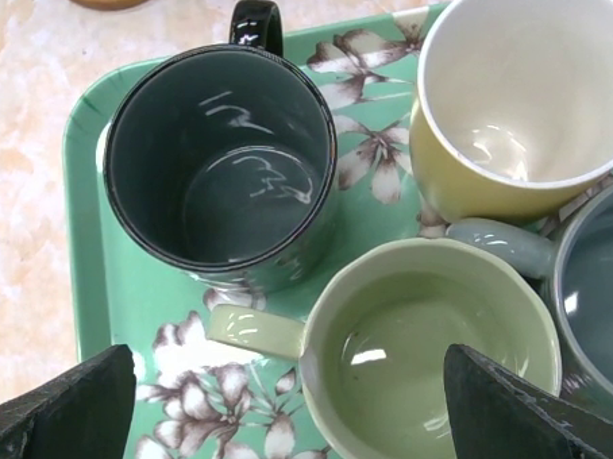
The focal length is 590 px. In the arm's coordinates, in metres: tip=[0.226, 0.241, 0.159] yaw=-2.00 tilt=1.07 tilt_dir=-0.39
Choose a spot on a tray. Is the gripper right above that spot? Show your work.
Tray: at (226, 451)
Spot straight below the gripper: (301, 371)
Gap right in the picture ~ -0.042 m
Gap up in the picture ~ -0.035 m
Picture right, in the arm's axes = (cos(yaw), sin(yaw)) = (cos(-2.00), sin(-2.00)) = (-0.416, -0.909)
Picture up, in the arm's axes = (-sin(yaw), cos(yaw)) = (0.909, -0.416)
Move = gap right * picture right + gap up * picture up = -0.042 * (-0.416, -0.909) + (-0.035) * (0.909, -0.416) = (-0.014, 0.053) m
Target = tip + move = (0.226, 0.241) + (-0.014, 0.053) = (0.212, 0.294) m
Length of the move = sqrt((-0.014)**2 + 0.053**2) = 0.055 m
Lined up (within 0.02 m)? 0.055 >= 0.02, so no
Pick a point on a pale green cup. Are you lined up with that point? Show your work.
Pale green cup: at (424, 296)
Spot straight below the gripper: (301, 371)
Gap right in the picture ~ 0.053 m
Gap up in the picture ~ 0.038 m
Picture right, in the arm's axes = (cos(yaw), sin(yaw)) = (cos(-2.00), sin(-2.00)) = (-0.416, -0.909)
Picture up, in the arm's axes = (-sin(yaw), cos(yaw)) = (0.909, -0.416)
Move = gap right * picture right + gap up * picture up = 0.053 * (-0.416, -0.909) + 0.038 * (0.909, -0.416) = (0.012, -0.064) m
Target = tip + move = (0.226, 0.241) + (0.012, -0.064) = (0.238, 0.177) m
Length of the move = sqrt(0.012**2 + (-0.064)**2) = 0.065 m
Lined up (within 0.02 m)? 0.065 >= 0.02, so no
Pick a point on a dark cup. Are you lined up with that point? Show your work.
Dark cup: at (222, 131)
Spot straight below the gripper: (301, 371)
Gap right in the picture ~ -0.041 m
Gap up in the picture ~ 0.113 m
Picture right, in the arm's axes = (cos(yaw), sin(yaw)) = (cos(-2.00), sin(-2.00)) = (-0.416, -0.909)
Picture up, in the arm's axes = (-sin(yaw), cos(yaw)) = (0.909, -0.416)
Move = gap right * picture right + gap up * picture up = -0.041 * (-0.416, -0.909) + 0.113 * (0.909, -0.416) = (0.120, -0.010) m
Target = tip + move = (0.226, 0.241) + (0.120, -0.010) = (0.346, 0.231) m
Length of the move = sqrt(0.120**2 + (-0.010)**2) = 0.120 m
Lined up (within 0.02 m)? 0.120 >= 0.02, so no
